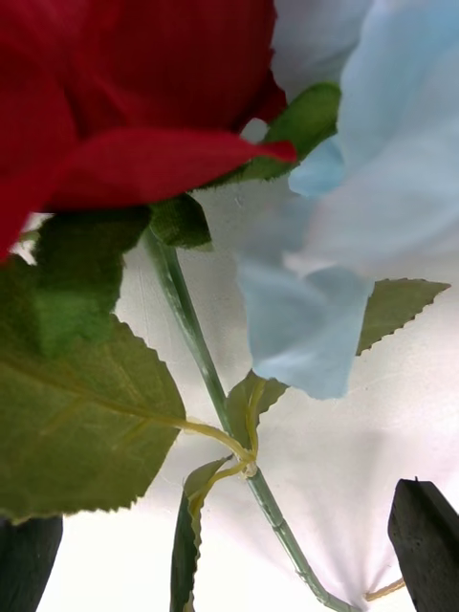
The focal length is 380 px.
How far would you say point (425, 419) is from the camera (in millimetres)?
138

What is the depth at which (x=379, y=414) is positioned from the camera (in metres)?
0.136

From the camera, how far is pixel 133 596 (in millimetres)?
182

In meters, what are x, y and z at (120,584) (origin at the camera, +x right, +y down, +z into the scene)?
(-0.051, 0.133, 0.177)

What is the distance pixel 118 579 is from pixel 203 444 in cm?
9.6

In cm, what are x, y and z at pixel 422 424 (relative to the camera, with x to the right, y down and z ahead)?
(7.3, 4.4, 13.9)

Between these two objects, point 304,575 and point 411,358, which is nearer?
point 411,358

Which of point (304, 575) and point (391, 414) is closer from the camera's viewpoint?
point (391, 414)

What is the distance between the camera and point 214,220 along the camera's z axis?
0.101 meters

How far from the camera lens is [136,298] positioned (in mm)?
111

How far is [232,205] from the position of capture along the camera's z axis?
3.93 inches

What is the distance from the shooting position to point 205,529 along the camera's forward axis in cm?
16.1

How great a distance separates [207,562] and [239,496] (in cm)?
4.8

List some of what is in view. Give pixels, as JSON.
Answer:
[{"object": "rose", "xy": [125, 106]}]

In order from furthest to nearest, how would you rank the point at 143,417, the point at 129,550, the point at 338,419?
1. the point at 129,550
2. the point at 338,419
3. the point at 143,417

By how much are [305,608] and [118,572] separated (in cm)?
10.1

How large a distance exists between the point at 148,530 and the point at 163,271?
0.120 m

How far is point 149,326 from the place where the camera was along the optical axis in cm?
11.5
